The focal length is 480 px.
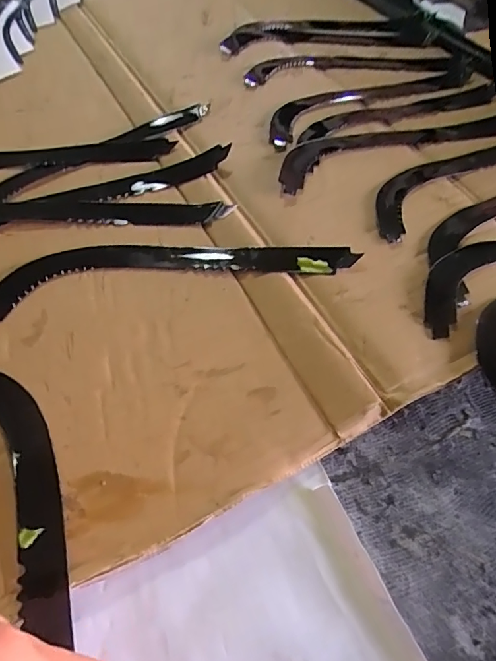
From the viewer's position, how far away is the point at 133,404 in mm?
236

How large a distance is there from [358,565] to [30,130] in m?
0.390

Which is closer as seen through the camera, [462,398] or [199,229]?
[462,398]

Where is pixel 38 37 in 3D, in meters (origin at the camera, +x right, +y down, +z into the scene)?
(-0.197, -0.276, 0.453)

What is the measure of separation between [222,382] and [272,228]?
118 mm

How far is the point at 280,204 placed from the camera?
1.057 feet

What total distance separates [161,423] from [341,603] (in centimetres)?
11.0

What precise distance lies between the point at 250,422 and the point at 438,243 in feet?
0.573

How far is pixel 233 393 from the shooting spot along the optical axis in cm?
24.3

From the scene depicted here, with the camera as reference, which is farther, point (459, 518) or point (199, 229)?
point (199, 229)

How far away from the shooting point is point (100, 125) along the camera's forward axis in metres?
0.389

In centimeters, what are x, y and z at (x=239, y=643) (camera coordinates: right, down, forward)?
(-0.3, 12.3, 18.9)

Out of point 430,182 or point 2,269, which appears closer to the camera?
point 2,269

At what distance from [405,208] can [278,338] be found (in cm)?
14.2

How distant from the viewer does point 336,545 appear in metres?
0.209

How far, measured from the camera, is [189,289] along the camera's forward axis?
28.3 centimetres

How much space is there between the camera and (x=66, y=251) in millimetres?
294

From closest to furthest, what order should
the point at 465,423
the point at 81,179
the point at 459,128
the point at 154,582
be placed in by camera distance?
the point at 154,582, the point at 465,423, the point at 81,179, the point at 459,128

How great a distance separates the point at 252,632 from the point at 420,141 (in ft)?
1.170

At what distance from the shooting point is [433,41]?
0.473 meters

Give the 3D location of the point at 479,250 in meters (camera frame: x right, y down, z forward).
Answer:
(0.148, -0.051, 0.307)

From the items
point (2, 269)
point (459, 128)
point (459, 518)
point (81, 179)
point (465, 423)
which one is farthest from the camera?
point (459, 128)

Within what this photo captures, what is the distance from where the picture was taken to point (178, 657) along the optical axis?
0.610ft
